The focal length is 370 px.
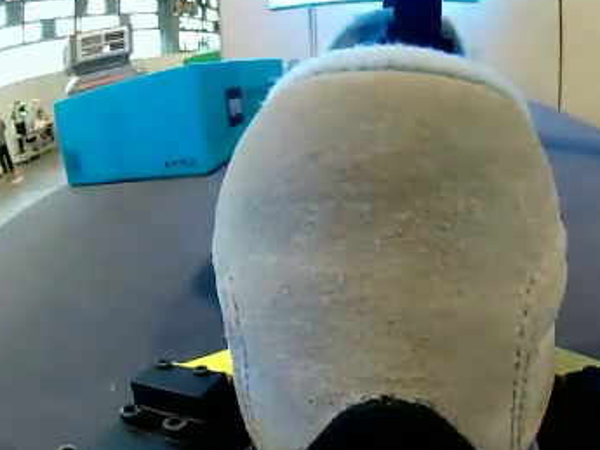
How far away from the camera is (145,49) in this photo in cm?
526.1

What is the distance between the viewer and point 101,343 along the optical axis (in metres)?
0.185

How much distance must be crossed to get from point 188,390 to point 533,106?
0.937m

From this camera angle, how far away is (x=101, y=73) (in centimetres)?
270.4

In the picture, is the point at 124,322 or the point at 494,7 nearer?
the point at 124,322

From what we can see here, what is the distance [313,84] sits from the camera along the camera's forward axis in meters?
0.058

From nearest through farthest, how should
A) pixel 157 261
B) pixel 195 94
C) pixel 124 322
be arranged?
pixel 124 322 → pixel 157 261 → pixel 195 94

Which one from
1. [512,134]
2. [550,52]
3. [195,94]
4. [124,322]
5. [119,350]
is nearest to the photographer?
[512,134]

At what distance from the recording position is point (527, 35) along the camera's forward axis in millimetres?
1609

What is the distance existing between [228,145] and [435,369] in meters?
0.492

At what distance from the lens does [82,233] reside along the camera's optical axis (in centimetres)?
34.3

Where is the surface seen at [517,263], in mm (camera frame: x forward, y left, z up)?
(53, -35, -7)

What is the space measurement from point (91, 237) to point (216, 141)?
215 mm

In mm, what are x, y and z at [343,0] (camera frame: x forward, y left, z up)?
(1518, -149, 1064)

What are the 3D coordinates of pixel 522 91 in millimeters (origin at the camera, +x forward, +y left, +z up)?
(1766, -1273, 799)

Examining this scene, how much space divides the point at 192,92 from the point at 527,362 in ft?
1.467

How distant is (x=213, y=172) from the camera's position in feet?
1.548

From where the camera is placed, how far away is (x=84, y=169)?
51.5 centimetres

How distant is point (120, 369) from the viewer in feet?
0.541

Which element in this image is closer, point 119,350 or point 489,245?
point 489,245

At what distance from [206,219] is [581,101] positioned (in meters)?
2.297

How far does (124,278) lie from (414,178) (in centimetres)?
25.0

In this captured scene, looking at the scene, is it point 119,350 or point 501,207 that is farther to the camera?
point 119,350
